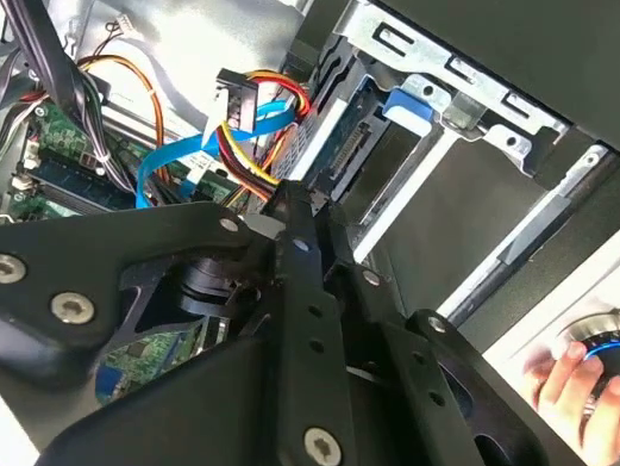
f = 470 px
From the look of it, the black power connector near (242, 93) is 17cm from the camera.
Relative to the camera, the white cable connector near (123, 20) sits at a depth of 29cm.
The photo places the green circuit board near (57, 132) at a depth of 32cm.
